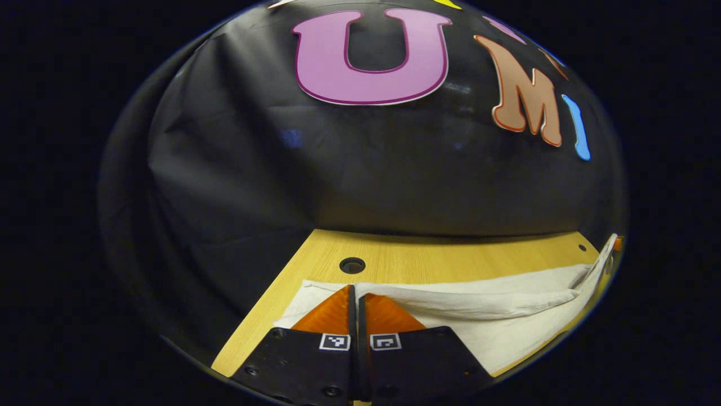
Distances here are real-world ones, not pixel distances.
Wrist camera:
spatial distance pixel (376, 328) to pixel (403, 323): 1.5 centimeters
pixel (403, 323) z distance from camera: 7.9 centimeters
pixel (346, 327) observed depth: 7.5 centimeters
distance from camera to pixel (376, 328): 7.6 centimeters
